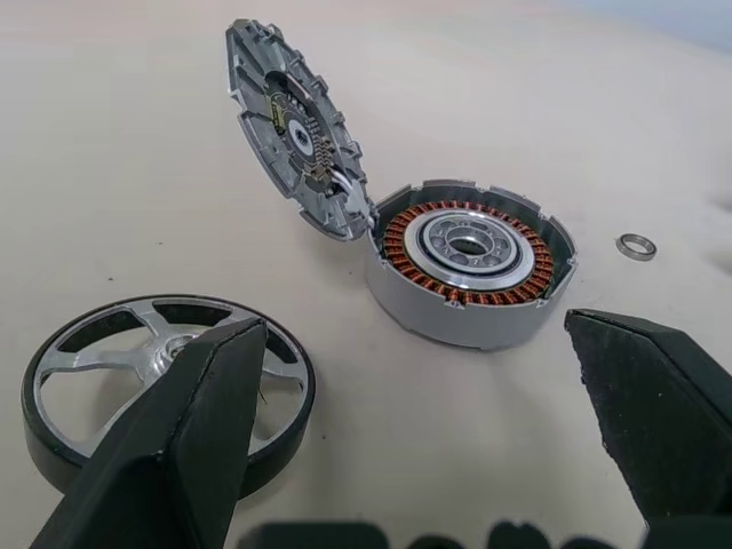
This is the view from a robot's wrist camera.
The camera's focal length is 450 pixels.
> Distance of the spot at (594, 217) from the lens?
Its depth is about 252 millimetres.
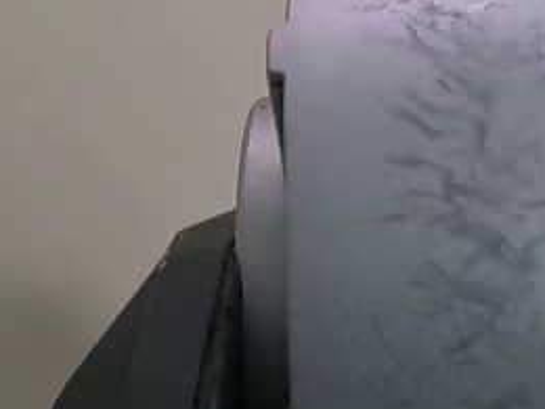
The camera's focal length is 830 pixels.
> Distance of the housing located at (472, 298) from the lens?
Its depth is about 66 millimetres.
